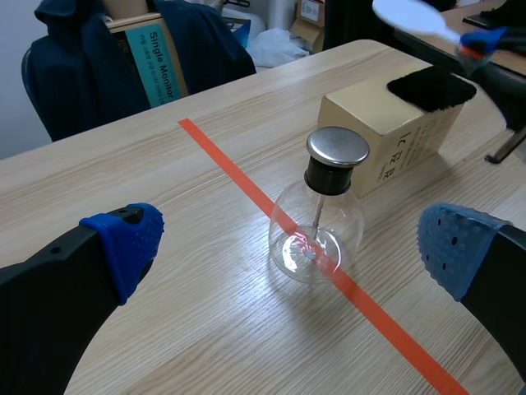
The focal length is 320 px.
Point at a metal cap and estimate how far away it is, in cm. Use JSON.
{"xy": [339, 147], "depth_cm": 24.8}
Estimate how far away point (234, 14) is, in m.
2.224
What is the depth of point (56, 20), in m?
0.528
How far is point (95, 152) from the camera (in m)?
0.471
